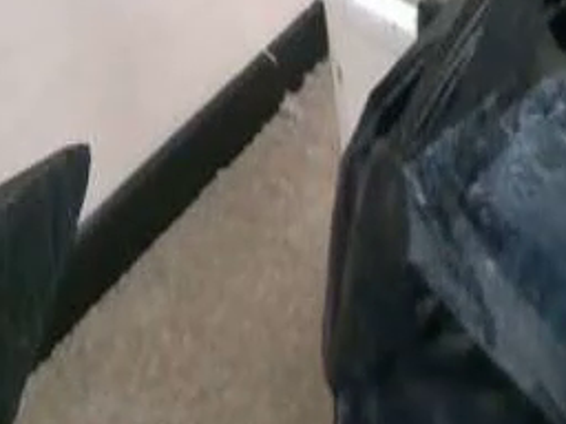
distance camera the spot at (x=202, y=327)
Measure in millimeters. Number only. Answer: 547
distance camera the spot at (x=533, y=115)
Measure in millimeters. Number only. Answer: 139
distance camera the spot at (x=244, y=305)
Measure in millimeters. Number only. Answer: 558
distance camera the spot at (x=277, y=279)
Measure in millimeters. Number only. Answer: 569
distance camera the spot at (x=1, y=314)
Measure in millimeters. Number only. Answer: 97
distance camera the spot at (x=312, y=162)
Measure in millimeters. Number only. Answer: 653
